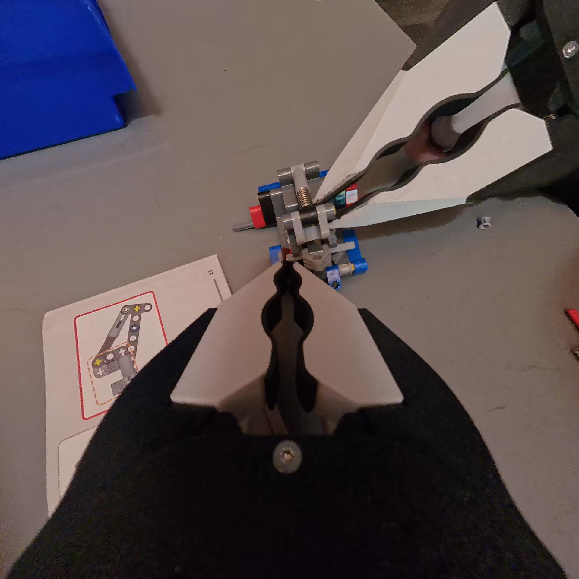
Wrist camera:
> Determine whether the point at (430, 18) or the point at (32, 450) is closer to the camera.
the point at (32, 450)
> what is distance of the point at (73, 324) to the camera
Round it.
0.14 m
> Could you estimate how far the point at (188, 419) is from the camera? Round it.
0.06 m
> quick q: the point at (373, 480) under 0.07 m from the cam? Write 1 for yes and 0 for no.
1
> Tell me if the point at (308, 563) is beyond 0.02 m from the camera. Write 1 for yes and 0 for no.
1
